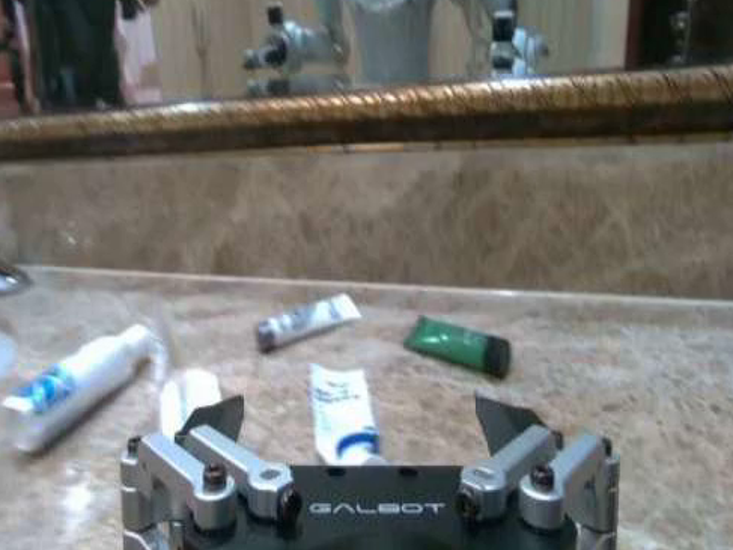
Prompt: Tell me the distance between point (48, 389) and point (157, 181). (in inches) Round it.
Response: 12

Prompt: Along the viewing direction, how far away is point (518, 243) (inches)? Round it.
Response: 22

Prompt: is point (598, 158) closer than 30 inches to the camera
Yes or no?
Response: yes

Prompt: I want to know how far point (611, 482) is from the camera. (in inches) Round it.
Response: 6

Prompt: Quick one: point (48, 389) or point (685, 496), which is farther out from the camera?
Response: point (48, 389)

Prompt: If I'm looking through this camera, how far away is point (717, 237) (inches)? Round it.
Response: 20

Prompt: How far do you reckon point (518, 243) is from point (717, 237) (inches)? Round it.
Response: 7

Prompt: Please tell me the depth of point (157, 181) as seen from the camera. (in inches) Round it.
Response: 26

